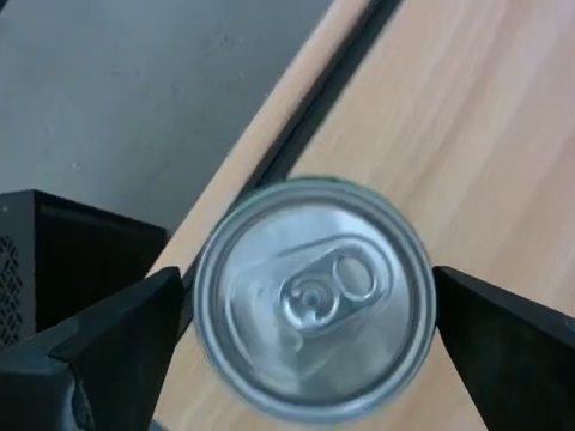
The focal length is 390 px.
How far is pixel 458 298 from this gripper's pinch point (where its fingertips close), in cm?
3.9

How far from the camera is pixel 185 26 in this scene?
1.093m

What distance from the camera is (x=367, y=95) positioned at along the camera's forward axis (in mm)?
214

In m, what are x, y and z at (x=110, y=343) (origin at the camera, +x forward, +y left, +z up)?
(0.067, 0.031, -0.023)

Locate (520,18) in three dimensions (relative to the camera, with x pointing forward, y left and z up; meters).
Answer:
(0.216, -0.127, 0.108)

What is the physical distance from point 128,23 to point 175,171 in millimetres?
474

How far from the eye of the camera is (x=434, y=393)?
0.187 metres

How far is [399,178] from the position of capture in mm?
206

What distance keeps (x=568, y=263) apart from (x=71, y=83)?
1.245m

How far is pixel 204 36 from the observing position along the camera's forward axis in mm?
1085

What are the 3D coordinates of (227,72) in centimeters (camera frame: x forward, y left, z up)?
(106.8, 16.8, 39.6)

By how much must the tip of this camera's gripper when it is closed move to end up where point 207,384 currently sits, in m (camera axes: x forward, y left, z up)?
(0.100, 0.049, -0.073)

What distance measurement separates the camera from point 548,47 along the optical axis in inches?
8.38

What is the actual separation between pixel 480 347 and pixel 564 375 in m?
0.021

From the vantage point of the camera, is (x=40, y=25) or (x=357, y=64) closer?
(x=357, y=64)

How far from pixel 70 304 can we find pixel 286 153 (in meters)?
0.513

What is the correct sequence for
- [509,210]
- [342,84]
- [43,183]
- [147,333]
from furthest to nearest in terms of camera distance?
1. [43,183]
2. [342,84]
3. [509,210]
4. [147,333]

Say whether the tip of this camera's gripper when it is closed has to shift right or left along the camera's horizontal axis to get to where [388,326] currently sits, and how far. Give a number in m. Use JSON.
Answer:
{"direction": "right", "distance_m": 0.019}

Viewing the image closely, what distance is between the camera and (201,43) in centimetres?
108.3

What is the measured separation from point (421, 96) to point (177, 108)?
3.133 ft

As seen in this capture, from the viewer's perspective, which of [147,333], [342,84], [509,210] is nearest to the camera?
[147,333]

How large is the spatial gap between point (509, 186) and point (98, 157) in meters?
1.072

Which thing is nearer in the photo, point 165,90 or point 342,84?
point 342,84

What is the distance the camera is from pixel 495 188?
0.665 ft

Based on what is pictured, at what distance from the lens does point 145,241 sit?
2.825ft

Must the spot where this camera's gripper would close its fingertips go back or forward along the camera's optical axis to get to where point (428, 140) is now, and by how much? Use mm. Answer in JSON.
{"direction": "forward", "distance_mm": 98}

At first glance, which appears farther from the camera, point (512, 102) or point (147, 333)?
point (512, 102)
